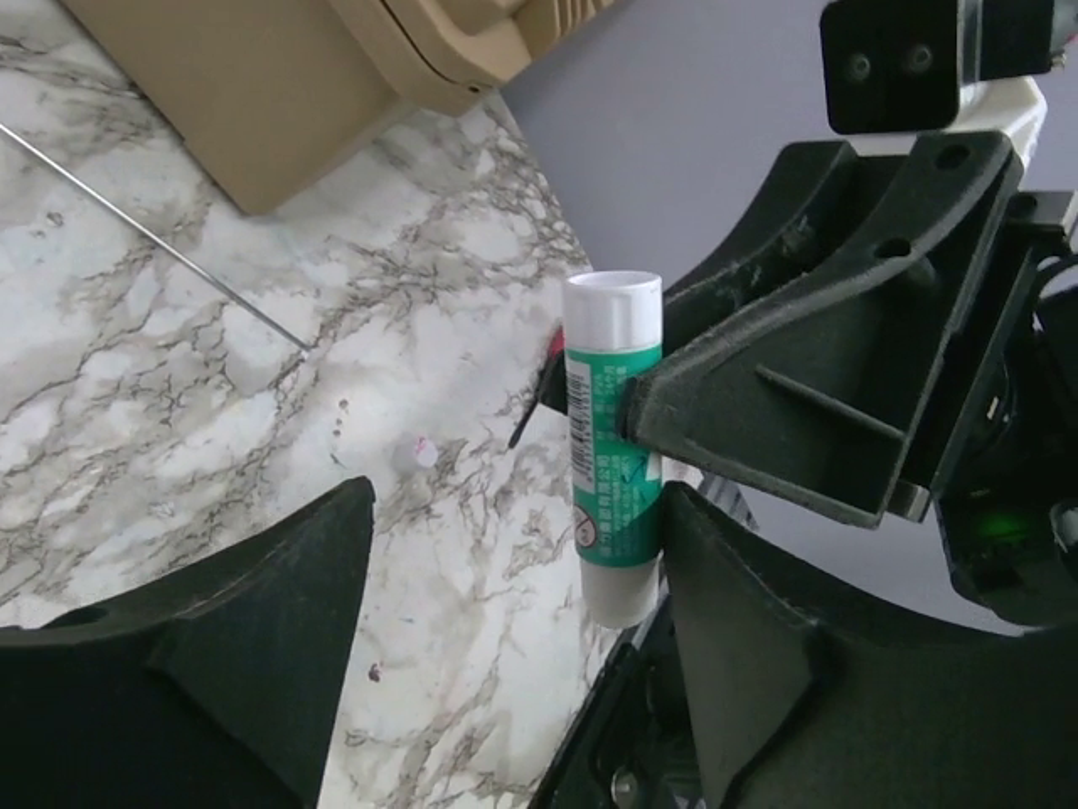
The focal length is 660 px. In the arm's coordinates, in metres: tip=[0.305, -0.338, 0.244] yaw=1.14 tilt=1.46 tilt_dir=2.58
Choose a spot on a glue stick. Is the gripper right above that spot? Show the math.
Glue stick: pixel (612, 307)
Going straight down, the gripper lands at: (514, 496)
Error right in the picture ≈ -0.020 m, after correcting for the viewing angle (in raw pixels, the point is right of the landing spot)
Error up in the picture ≈ 0.019 m
Picture right, in the arm's axes = (cos(yaw), sin(yaw)) = (cos(1.14), sin(1.14)) = (0.418, 0.909)
Picture up, in the arm's axes = (-sin(yaw), cos(yaw)) = (-0.909, 0.418)
Move = error right × picture right + error up × picture up = -0.020 × (0.418, 0.909) + 0.019 × (-0.909, 0.418) = (-0.026, -0.010) m
New position = tip + move = (0.305, -0.338) + (-0.026, -0.010) = (0.279, -0.348) m
Distance to move = √((-0.026)² + (-0.010)²) = 0.028 m
Lined up (within 0.02 m)? 0.028 ≥ 0.02, so no
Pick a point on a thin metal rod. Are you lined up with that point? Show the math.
Thin metal rod: pixel (211, 278)
Going straight down, the gripper lands at: (514, 496)
Error right in the picture ≈ -0.018 m
Error up in the picture ≈ 0.185 m
Picture right, in the arm's axes = (cos(yaw), sin(yaw)) = (cos(1.14), sin(1.14)) = (0.418, 0.909)
Picture up, in the arm's axes = (-sin(yaw), cos(yaw)) = (-0.909, 0.418)
Move = error right × picture right + error up × picture up = -0.018 × (0.418, 0.909) + 0.185 × (-0.909, 0.418) = (-0.176, 0.061) m
New position = tip + move = (0.305, -0.338) + (-0.176, 0.061) = (0.129, -0.277) m
Distance to move = √((-0.176)² + 0.061²) = 0.186 m
Lined up (within 0.02 m)? 0.186 ≥ 0.02, so no
